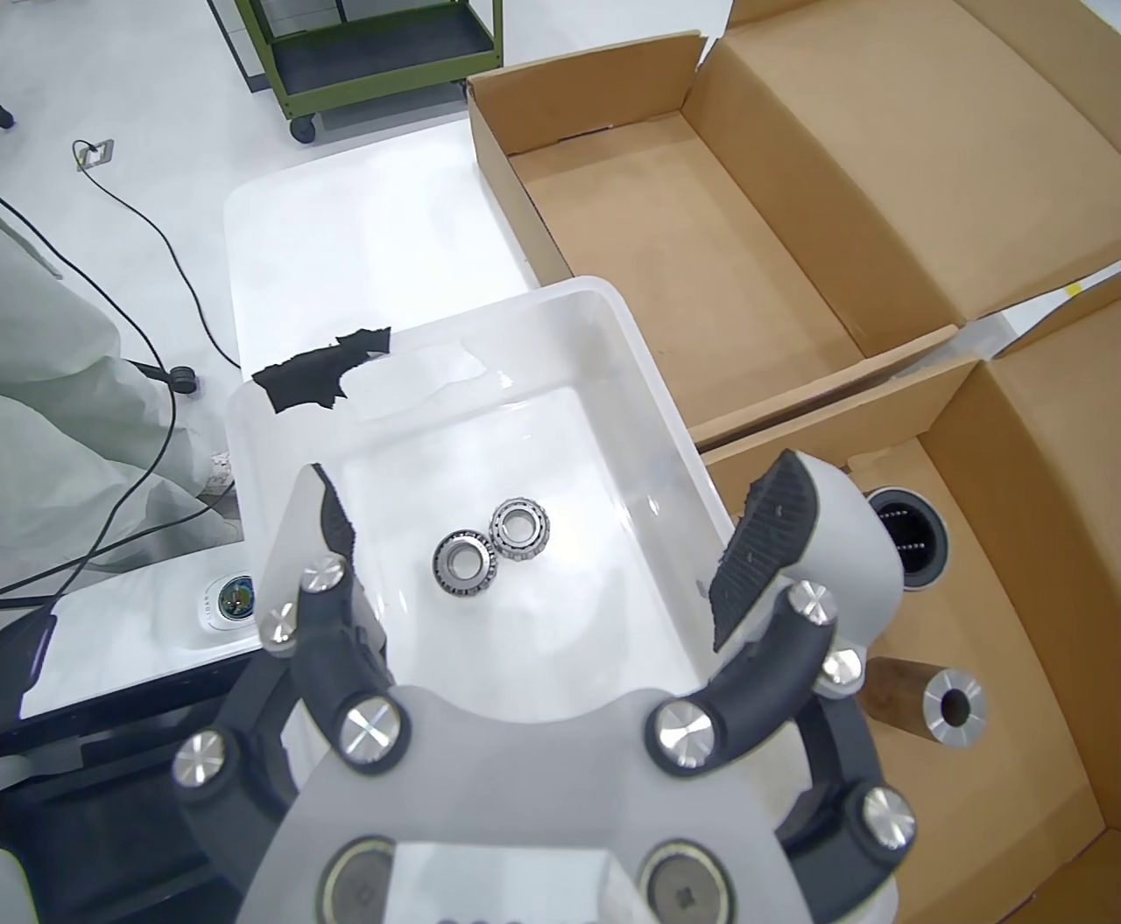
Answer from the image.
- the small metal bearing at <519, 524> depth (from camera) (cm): 26
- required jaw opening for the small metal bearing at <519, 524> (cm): 4
